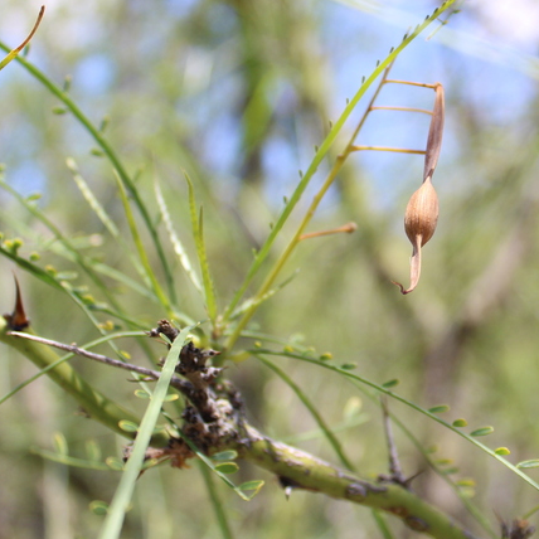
**Question:** Would you mind estimating how wide the brown seed pod at <419, 228> is? Measure in centimeters.
**Answer:** 0.8

**Question:** In this picture, how far from the camera is the brown seed pod at <419, 228>? Measure in centimeters.
**Answer:** 31.2

